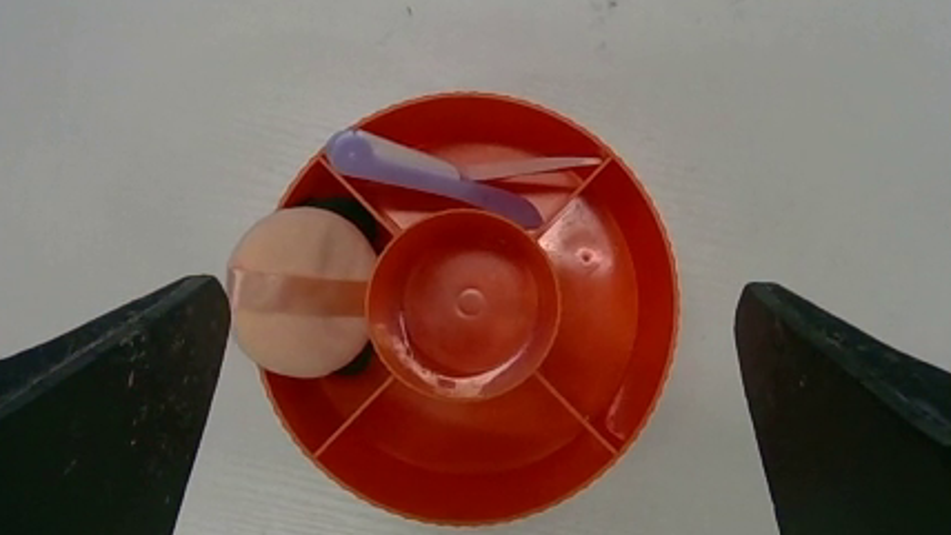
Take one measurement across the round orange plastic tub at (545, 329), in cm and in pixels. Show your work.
True size ≈ 14.7 cm
Opposite edges: (452, 522), (497, 96)
Size in the image = sqrt((497 - 452)^2 + (522 - 96)^2) = 428 px
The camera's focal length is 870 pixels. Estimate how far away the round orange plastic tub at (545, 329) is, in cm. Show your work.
Distance from the camera = focal length * true size / size in the image = 870 * 14.7 / 428 = 29.9 cm
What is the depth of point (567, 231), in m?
0.315
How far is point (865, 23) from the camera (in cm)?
41.0
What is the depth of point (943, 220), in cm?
39.9
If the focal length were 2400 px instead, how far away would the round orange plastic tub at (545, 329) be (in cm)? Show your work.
Distance from the camera = focal length * true size / size in the image = 2400 * 14.7 / 428 = 82.4 cm
